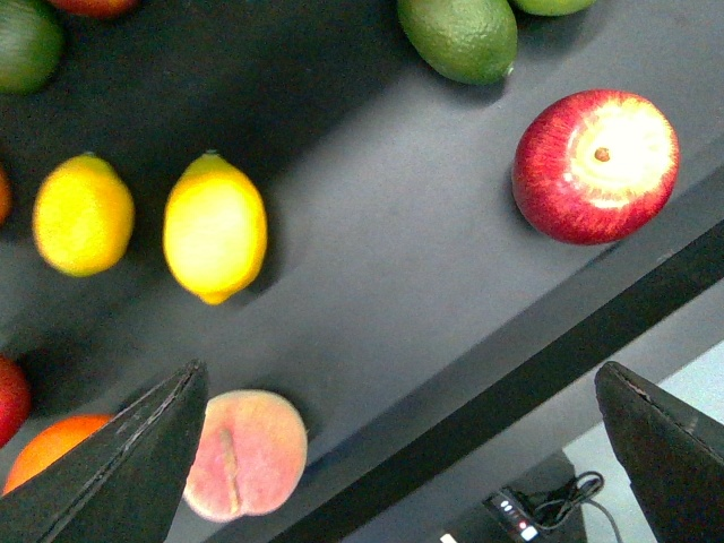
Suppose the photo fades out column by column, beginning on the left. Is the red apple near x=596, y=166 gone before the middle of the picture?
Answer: no
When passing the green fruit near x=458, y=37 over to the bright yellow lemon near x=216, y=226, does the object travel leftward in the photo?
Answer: yes
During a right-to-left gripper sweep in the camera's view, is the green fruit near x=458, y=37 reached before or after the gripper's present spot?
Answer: before
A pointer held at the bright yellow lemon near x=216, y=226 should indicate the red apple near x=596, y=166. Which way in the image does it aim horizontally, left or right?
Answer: right
